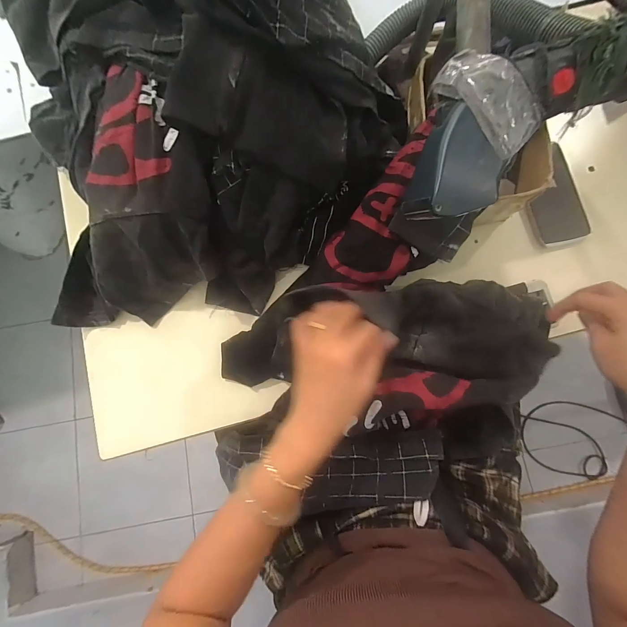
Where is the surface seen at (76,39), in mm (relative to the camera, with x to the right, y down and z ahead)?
(-249, -288, 325)

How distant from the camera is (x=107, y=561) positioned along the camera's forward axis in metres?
1.058

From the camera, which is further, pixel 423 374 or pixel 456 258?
pixel 456 258

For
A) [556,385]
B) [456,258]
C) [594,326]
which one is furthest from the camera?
[556,385]

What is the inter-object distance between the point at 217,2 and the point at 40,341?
5.178 feet

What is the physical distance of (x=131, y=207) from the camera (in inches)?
13.87

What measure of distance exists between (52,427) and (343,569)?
1.574 m

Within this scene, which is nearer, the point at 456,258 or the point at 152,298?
the point at 152,298

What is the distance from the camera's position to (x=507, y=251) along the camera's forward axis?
479mm

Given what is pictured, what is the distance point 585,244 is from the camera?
0.463 metres

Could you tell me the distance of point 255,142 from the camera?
33.0cm

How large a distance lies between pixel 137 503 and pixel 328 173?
1.228 m

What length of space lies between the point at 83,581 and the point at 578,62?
1679 mm

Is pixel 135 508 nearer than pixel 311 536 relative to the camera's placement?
No

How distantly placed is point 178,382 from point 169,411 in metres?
0.045

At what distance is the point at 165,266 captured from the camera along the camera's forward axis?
0.405 m

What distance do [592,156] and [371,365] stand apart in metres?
0.525

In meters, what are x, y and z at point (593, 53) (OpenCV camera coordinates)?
(0.180, -0.168, 0.200)

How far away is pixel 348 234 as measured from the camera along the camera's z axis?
411mm

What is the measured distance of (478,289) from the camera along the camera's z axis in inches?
16.11

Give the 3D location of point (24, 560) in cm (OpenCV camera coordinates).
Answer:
(-95.6, 81.7, 102.6)

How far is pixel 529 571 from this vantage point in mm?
355

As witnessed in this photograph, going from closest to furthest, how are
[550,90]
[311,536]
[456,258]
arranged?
[550,90] < [311,536] < [456,258]
